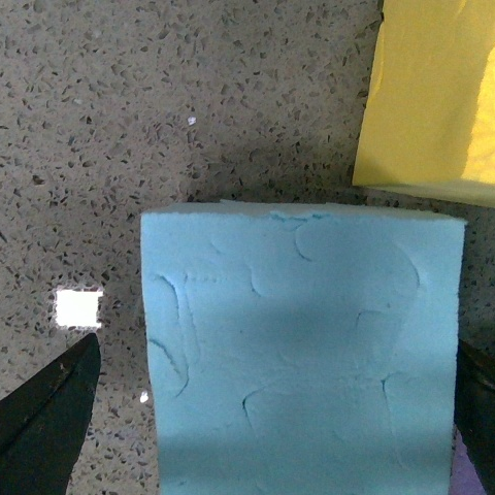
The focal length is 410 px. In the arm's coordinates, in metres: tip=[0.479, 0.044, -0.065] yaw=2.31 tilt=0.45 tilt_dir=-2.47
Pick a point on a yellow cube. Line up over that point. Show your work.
Yellow cube: pixel (459, 93)
Where the gripper would land: (259, 344)
Gap right in the picture ≈ 0.031 m
Gap up in the picture ≈ 0.054 m
Picture right, in the arm's axes = (cos(yaw), sin(yaw)) = (cos(2.31), sin(2.31)) = (-0.674, 0.739)
Picture up, in the arm's axes = (-sin(yaw), cos(yaw)) = (-0.739, -0.674)
Move = gap right * picture right + gap up * picture up = 0.031 * (-0.674, 0.739) + 0.054 * (-0.739, -0.674) = (-0.061, -0.013) m
Goal = tip + move = (0.479, 0.044) + (-0.061, -0.013) = (0.418, 0.031) m
Length of the move = sqrt((-0.061)^2 + (-0.013)^2) = 0.062 m
Lined up before moving (within 0.02 m)? 0.062 >= 0.02, so no
